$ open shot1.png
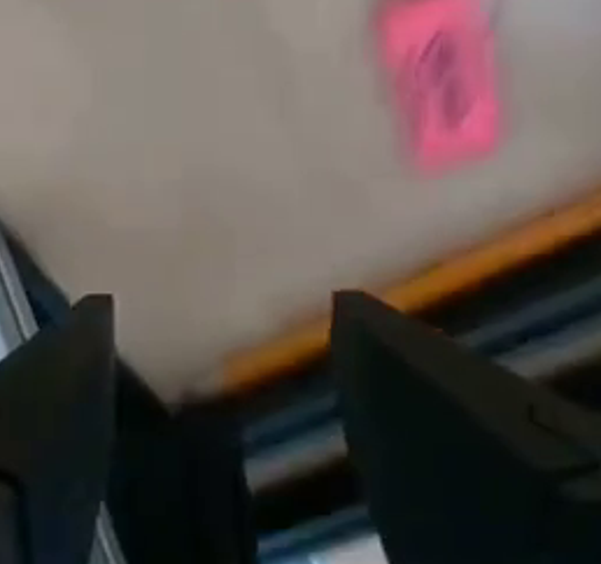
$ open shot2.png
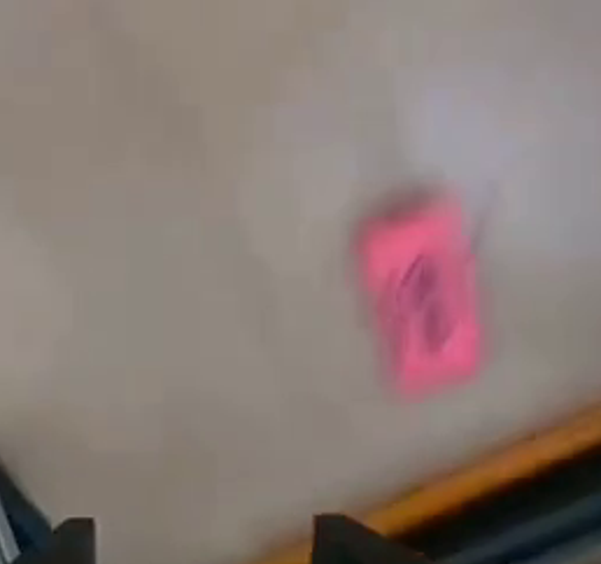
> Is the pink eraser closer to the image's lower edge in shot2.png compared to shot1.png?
yes
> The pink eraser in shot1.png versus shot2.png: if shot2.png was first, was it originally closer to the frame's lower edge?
yes
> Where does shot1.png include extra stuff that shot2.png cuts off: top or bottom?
bottom
